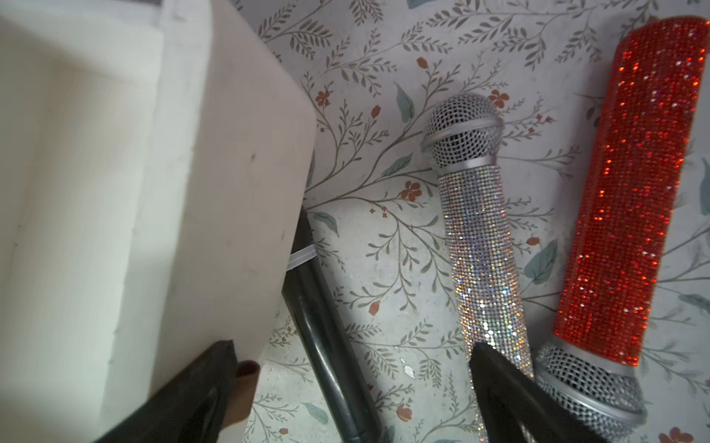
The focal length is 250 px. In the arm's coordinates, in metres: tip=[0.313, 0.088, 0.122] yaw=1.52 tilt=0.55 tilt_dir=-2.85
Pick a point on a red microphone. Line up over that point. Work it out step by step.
Red microphone: pixel (629, 192)
Where the gripper would land: (380, 291)
Error right in the image ≈ 0.153 m
Error up in the image ≈ 0.069 m
Image right, in the arm's axes = (cos(yaw), sin(yaw)) = (cos(1.52), sin(1.52)) = (0.051, 0.999)
Image up, in the arm's axes = (-sin(yaw), cos(yaw)) = (-0.999, 0.051)
Move = error right × image right + error up × image up = 0.153 × (0.051, 0.999) + 0.069 × (-0.999, 0.051) = (-0.061, 0.156) m
New position = tip + move = (0.313, 0.088) + (-0.061, 0.156) = (0.252, 0.244) m
Distance to move = √((-0.061)² + 0.156²) = 0.168 m
Lined up already (within 0.02 m)? 0.168 ≥ 0.02, so no
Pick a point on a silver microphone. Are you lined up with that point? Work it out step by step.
Silver microphone: pixel (476, 230)
Where the gripper would land: (380, 291)
Error right in the image ≈ 0.065 m
Error up in the image ≈ 0.047 m
Image right, in the arm's axes = (cos(yaw), sin(yaw)) = (cos(1.52), sin(1.52)) = (0.051, 0.999)
Image up, in the arm's axes = (-sin(yaw), cos(yaw)) = (-0.999, 0.051)
Move = error right × image right + error up × image up = 0.065 × (0.051, 0.999) + 0.047 × (-0.999, 0.051) = (-0.044, 0.067) m
New position = tip + move = (0.313, 0.088) + (-0.044, 0.067) = (0.269, 0.155) m
Distance to move = √((-0.044)² + 0.067²) = 0.080 m
Lined up (within 0.02 m)? 0.080 ≥ 0.02, so no
